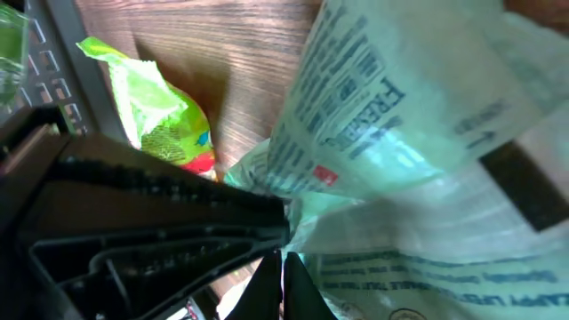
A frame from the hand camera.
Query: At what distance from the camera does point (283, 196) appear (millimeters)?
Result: Seen from the camera, point (283, 196) lies at a depth of 114 millimeters.
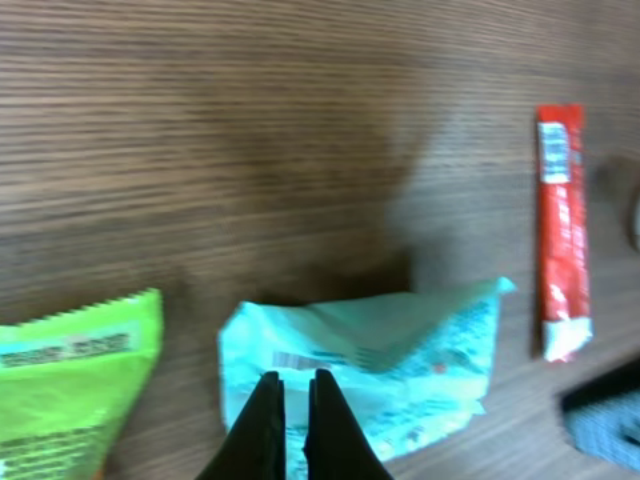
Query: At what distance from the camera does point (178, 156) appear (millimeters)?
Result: Seen from the camera, point (178, 156) lies at a depth of 150 millimeters.
